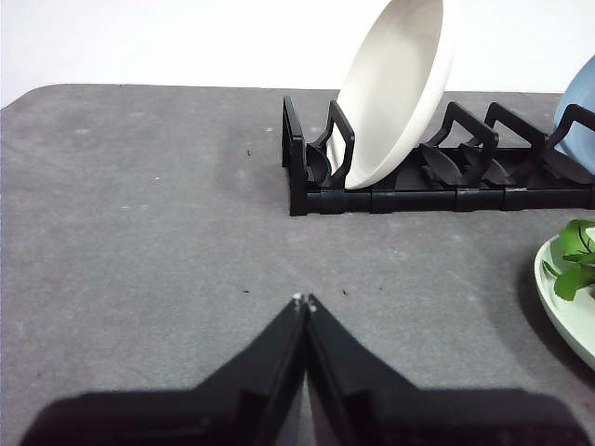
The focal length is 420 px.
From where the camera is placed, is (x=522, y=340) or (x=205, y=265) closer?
(x=522, y=340)

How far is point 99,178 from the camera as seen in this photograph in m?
0.44

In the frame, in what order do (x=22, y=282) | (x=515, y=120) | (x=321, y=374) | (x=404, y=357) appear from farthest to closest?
(x=515, y=120), (x=22, y=282), (x=404, y=357), (x=321, y=374)

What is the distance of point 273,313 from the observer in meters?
0.29

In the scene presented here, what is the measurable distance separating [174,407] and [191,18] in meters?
0.72

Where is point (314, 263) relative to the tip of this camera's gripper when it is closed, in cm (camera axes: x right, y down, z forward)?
(0.8, 0.5, 20.9)

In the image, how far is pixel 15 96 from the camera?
700 mm

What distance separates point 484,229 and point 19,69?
0.73m

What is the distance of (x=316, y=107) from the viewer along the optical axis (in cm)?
66.5

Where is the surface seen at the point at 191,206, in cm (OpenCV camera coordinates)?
(-10.7, -1.6, 40.2)

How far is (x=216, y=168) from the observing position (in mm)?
471

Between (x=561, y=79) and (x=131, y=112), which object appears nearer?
(x=131, y=112)

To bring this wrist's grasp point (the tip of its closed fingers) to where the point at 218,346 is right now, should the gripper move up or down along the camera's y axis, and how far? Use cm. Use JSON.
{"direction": "down", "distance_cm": 5.1}

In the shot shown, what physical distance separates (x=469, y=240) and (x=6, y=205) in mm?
420

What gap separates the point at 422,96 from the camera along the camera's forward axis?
0.31 meters

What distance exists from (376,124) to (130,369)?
0.32m

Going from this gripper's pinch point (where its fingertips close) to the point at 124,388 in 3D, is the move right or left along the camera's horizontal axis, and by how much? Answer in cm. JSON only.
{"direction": "left", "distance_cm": 10.1}

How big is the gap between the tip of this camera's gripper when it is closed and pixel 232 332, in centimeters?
15.8

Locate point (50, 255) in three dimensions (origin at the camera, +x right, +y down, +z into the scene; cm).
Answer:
(-19.9, 2.5, 33.2)

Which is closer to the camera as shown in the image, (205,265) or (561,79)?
(205,265)

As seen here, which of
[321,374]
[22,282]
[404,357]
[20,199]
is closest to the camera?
[321,374]

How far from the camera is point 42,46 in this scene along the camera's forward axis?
0.67m

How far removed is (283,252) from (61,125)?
0.38 meters

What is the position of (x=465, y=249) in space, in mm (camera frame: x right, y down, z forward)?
(140, 22, 367)

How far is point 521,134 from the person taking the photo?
432mm

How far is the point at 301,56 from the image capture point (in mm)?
718

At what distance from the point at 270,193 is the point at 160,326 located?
7.57 inches
